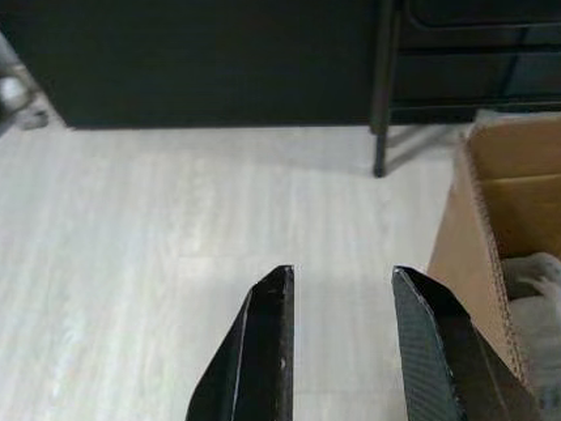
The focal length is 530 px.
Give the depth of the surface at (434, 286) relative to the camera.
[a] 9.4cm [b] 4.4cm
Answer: [a] 9.4cm
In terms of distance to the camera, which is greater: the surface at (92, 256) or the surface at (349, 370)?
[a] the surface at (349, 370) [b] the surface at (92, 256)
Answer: [b] the surface at (92, 256)
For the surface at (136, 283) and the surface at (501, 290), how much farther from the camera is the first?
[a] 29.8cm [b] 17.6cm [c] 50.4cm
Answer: [c] 50.4cm
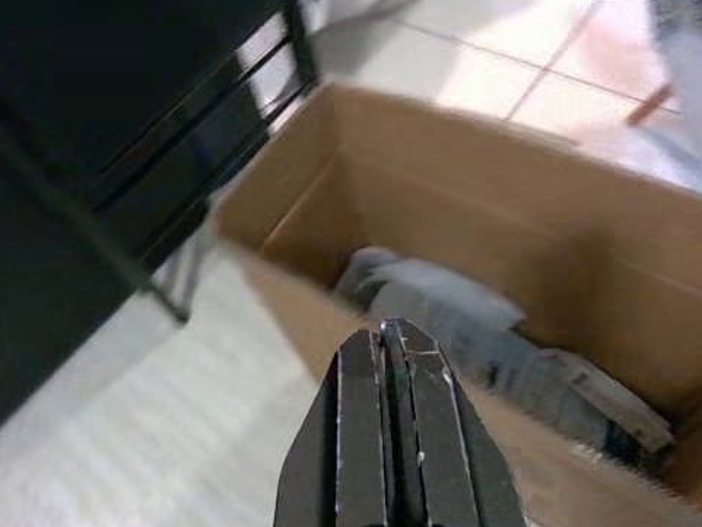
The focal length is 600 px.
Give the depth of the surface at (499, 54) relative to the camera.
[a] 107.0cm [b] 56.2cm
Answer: [a] 107.0cm
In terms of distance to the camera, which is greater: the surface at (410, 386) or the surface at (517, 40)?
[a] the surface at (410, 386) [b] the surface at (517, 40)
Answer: [b] the surface at (517, 40)
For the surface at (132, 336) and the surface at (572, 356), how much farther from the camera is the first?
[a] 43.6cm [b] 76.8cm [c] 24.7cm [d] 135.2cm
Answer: [c] 24.7cm
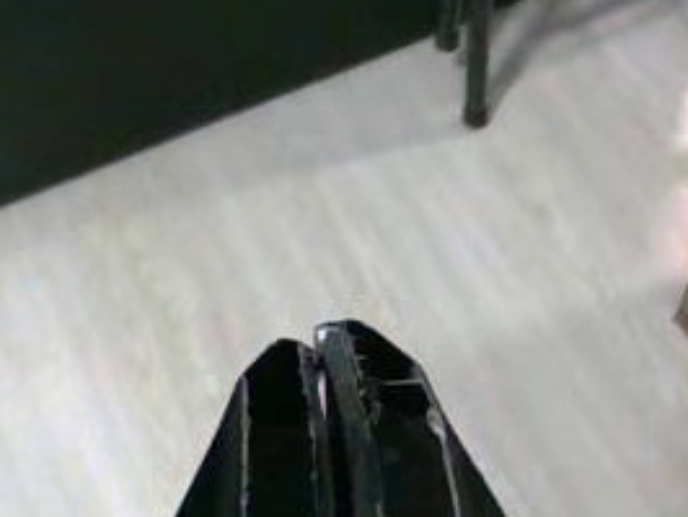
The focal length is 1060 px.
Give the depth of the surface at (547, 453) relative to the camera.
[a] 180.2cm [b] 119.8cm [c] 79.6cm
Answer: [c] 79.6cm
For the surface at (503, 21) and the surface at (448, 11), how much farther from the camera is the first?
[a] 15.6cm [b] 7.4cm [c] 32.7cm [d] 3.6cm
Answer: [a] 15.6cm
